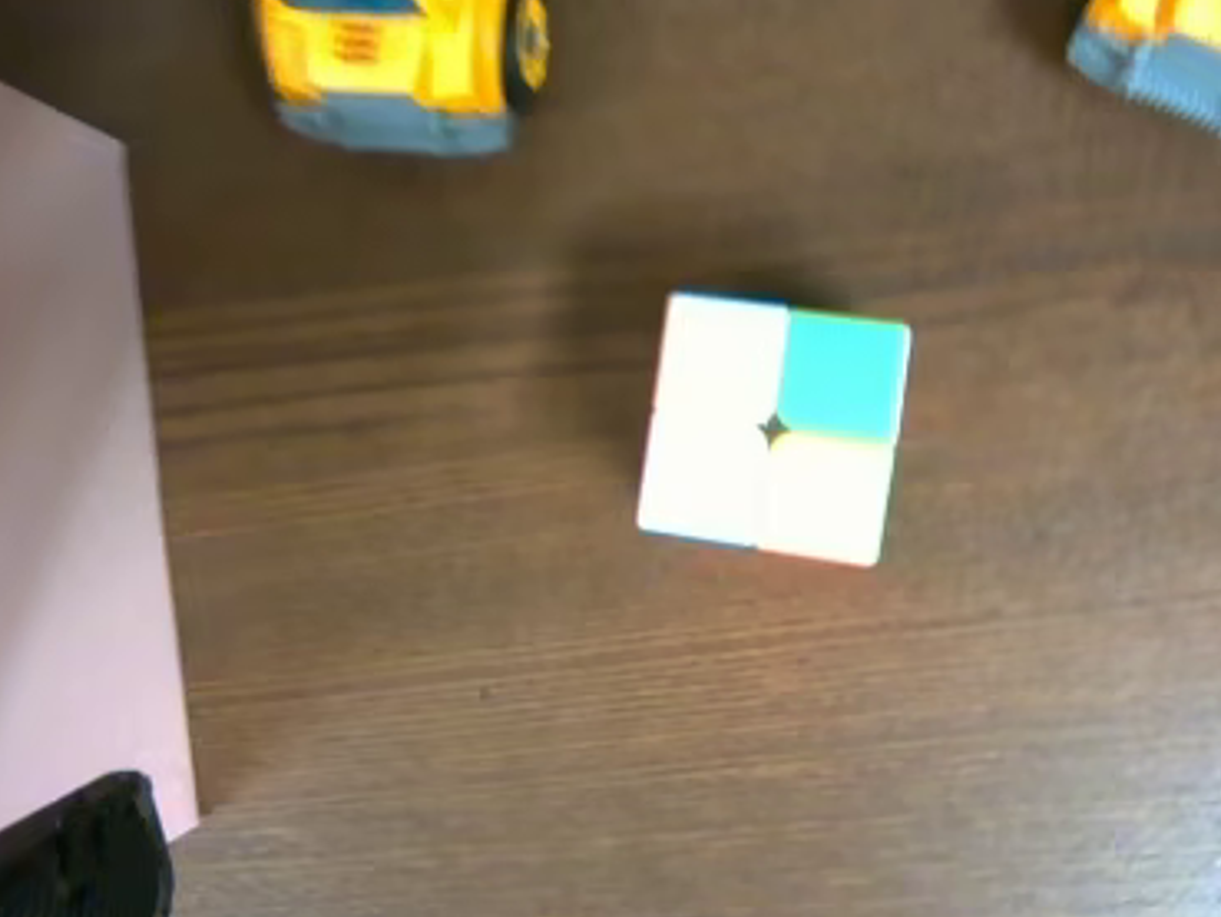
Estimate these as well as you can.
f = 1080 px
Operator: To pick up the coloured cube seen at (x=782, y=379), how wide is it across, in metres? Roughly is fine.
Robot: Best guess: 0.05 m.
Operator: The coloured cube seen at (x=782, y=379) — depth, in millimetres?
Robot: Around 219 mm.
